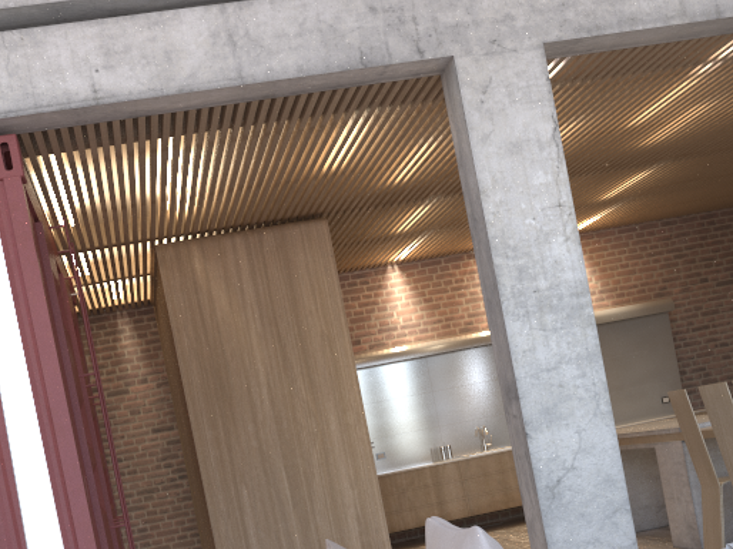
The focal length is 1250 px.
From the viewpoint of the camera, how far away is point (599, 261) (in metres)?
15.6

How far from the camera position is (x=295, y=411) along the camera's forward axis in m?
10.7

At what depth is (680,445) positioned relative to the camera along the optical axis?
8968 millimetres

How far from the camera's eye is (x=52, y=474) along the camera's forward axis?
660 cm

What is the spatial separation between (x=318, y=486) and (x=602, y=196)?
4608 millimetres

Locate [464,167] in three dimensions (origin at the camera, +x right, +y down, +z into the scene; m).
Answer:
(0.56, -0.60, 7.35)

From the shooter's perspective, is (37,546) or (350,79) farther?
(350,79)

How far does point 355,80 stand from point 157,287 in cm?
575

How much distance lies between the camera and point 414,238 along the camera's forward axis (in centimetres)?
1346

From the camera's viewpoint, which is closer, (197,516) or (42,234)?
(42,234)

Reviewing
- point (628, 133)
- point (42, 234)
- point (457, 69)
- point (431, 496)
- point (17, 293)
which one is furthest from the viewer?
point (431, 496)

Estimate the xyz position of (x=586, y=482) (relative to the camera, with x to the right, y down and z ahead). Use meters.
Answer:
(1.25, 1.17, 6.96)

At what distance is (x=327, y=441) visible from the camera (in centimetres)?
1066

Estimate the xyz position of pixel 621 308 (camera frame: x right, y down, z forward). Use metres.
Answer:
(3.01, 0.41, 14.90)

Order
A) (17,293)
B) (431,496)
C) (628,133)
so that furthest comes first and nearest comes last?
1. (431,496)
2. (628,133)
3. (17,293)

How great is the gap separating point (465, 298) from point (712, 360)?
10.7 feet

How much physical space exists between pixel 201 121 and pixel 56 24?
1027mm

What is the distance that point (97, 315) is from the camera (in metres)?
14.4

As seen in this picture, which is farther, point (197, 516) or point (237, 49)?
point (197, 516)

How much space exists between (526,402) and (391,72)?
6.58 ft

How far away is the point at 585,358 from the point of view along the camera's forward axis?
23.2 ft

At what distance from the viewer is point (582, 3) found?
7.40 m

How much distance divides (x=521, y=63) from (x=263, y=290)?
13.5ft
